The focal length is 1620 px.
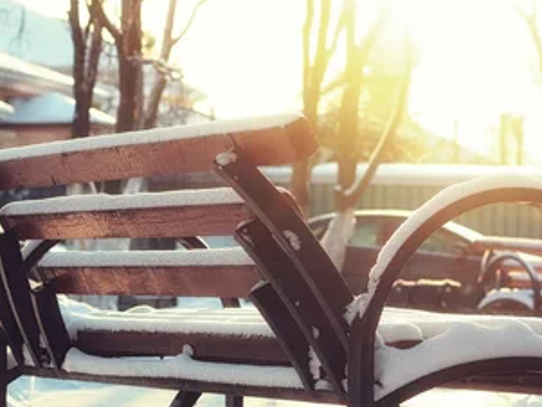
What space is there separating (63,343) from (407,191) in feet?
88.3

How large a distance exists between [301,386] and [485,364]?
404 mm

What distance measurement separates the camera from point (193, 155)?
342cm

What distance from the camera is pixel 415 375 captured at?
10.8 feet

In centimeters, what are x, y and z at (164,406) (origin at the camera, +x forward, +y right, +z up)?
(835, -55, -104)

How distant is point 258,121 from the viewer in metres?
3.17

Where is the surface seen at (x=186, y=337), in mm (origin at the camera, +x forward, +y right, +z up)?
(3897, -204, -323)

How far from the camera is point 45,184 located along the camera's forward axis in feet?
13.2

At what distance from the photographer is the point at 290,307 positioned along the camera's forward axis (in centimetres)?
326

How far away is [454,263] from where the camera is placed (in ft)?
66.0

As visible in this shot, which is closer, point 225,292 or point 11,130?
point 225,292

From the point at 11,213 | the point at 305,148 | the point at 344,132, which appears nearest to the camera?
the point at 305,148

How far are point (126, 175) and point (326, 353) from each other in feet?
2.30

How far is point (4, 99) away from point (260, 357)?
38.4 metres

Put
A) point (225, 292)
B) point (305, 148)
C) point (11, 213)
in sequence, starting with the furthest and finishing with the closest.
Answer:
point (11, 213) → point (225, 292) → point (305, 148)

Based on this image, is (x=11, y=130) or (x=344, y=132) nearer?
(x=344, y=132)

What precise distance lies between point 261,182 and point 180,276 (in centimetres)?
69

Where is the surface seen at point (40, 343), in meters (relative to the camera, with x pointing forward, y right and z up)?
(4.41, -0.62, -0.38)

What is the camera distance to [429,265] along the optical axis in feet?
66.4

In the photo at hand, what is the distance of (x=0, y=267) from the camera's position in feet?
14.2

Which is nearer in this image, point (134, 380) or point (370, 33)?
point (134, 380)

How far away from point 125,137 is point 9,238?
2.52 feet

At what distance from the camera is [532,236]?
29.4 m
